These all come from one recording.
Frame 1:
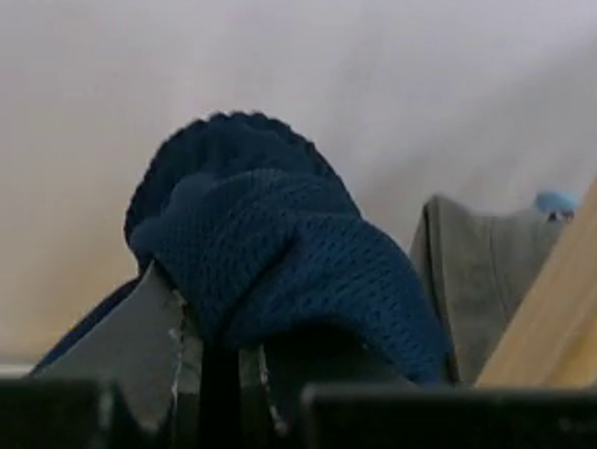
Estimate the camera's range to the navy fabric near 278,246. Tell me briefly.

4.0 inches from the camera.

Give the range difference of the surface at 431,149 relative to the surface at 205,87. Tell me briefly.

3.4 inches farther.

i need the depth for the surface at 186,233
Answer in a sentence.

The surface at 186,233 sits about 4.2 inches away.

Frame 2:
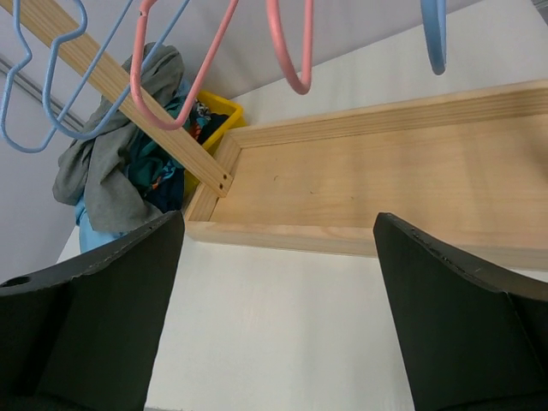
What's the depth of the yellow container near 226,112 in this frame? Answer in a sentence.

The depth is 32.5 inches.

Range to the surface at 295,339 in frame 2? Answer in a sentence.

That's 17.6 inches.

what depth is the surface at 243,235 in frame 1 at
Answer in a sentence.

I'd estimate 4.1 inches.

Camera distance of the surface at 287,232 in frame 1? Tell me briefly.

Approximately 4.0 inches.

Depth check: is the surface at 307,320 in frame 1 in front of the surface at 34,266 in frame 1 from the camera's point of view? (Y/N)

Y

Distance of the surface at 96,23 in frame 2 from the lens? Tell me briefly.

27.9 inches from the camera.

